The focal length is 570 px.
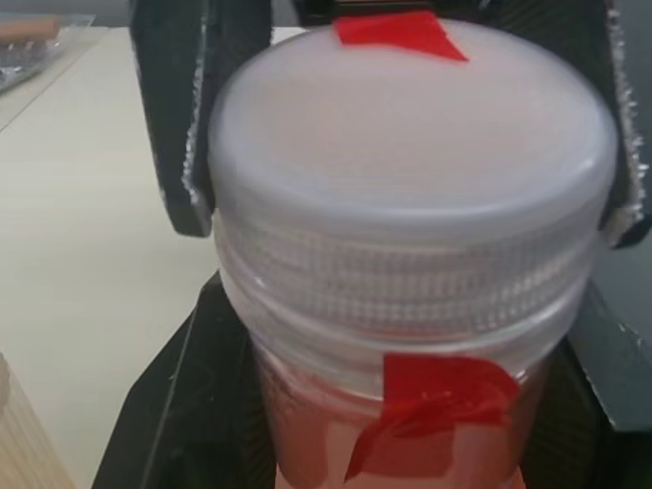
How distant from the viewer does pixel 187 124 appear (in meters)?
0.055

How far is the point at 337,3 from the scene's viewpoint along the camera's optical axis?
107 mm

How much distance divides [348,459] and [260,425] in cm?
1.0

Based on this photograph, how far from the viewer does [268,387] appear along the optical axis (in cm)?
6.4

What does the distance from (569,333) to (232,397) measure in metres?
0.037

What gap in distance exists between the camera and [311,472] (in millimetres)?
67

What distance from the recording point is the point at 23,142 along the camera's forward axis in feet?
1.441

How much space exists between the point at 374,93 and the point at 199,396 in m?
0.035

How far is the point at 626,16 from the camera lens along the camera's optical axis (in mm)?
56

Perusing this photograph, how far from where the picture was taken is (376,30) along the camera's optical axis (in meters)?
0.059

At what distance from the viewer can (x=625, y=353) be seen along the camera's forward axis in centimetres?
6.1

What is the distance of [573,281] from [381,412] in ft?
0.075

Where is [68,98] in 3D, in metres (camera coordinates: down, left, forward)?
(-0.131, 0.232, 0.497)

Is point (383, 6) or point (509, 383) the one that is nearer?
point (509, 383)

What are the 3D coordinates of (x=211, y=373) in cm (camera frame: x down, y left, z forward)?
(1.4, 1.2, 6.1)

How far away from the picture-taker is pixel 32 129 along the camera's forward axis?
45.5cm

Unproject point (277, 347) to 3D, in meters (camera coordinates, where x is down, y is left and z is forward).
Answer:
(0.011, 0.005, 0.059)

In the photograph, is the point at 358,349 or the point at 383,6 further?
the point at 383,6

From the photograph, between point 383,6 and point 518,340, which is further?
point 383,6
